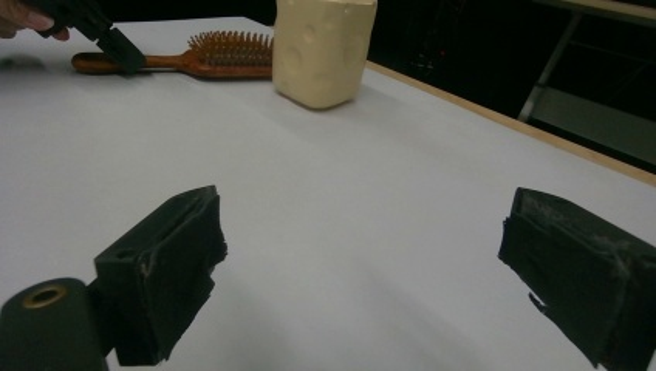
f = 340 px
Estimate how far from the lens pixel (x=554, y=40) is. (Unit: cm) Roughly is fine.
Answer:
Approx. 141 centimetres
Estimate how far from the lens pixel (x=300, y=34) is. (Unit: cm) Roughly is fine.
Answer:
Approx. 33 centimetres
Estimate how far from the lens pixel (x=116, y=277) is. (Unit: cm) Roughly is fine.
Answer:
Approx. 6 centimetres
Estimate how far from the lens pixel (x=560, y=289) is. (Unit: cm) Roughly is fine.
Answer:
Approx. 7 centimetres
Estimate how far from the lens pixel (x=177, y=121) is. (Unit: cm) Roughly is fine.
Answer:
Approx. 31 centimetres
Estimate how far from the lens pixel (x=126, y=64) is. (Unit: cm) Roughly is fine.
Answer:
Approx. 34 centimetres
